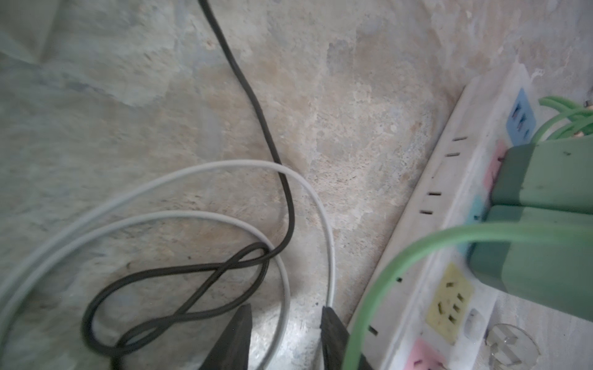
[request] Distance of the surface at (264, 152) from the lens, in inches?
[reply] roughly 3.9 inches
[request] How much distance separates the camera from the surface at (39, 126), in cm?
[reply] roughly 6.8 centimetres
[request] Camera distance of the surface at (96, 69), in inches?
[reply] roughly 2.9 inches
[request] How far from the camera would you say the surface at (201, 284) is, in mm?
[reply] roughly 90 millimetres
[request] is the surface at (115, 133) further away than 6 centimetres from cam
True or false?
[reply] true
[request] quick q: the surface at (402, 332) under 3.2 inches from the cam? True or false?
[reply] false
